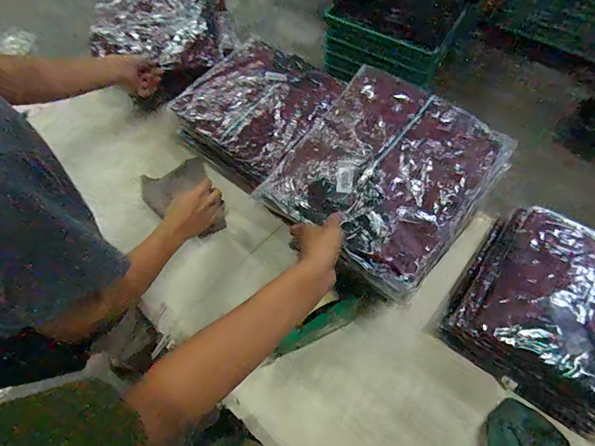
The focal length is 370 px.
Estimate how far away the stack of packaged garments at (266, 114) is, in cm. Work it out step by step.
Opposite edges: (297, 56), (206, 156)
Real size: about 33.3 cm
Apparent size = sqrt((297 - 206)^2 + (156 - 56)^2) = 135 px
Distance from the camera = focal length * real size / apparent size = 370 * 33.3 / 135 = 91.3 cm
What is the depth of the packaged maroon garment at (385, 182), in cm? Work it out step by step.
Opposite edges: (466, 110), (344, 266)
Real size: about 33.5 cm
Apparent size = sqrt((466 - 344)^2 + (266 - 110)^2) = 198 px
Distance from the camera = focal length * real size / apparent size = 370 * 33.5 / 198 = 62.6 cm
